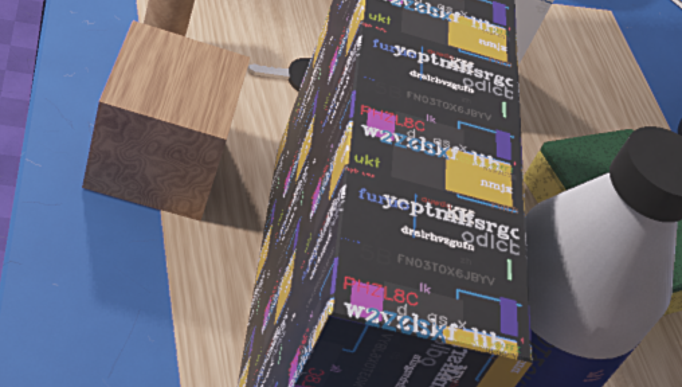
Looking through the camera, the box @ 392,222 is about 323 millimetres away.
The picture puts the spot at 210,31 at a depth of 595 millimetres.
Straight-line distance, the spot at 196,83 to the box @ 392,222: 189 millimetres.
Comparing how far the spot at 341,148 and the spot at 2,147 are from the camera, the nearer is the spot at 341,148.
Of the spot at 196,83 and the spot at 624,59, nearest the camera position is the spot at 196,83.
